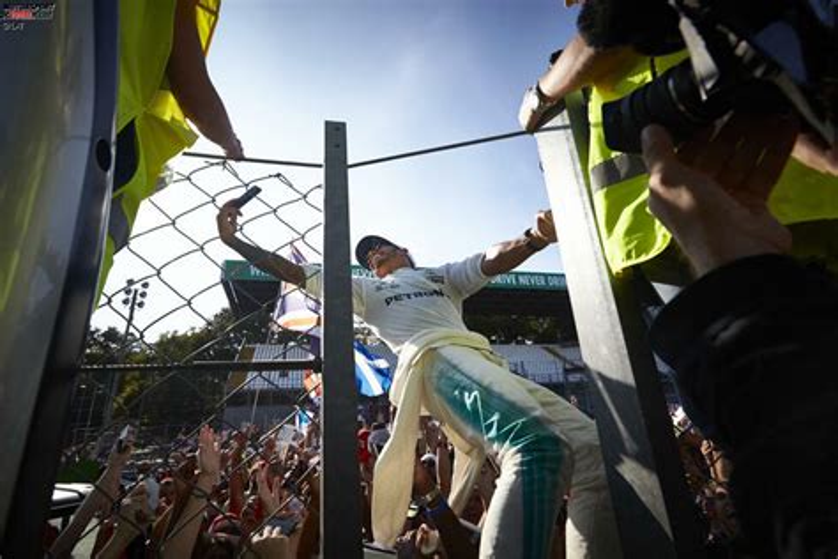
Find the depth of point 20,41. No need to be exact. -> The depth is 77 cm.
What's the camera depth reading for the telephoto lens? No need to be exact. -> About 78 cm.
Estimate the distance from the camera to the white t-shirt in crowd. No need to be exact. -> It's 205 cm away.
Need to know the nearer one: point 342,448 or point 792,55. -> Point 792,55.
Depth to point 718,66, please. No need to be exact. -> The depth is 68 cm.
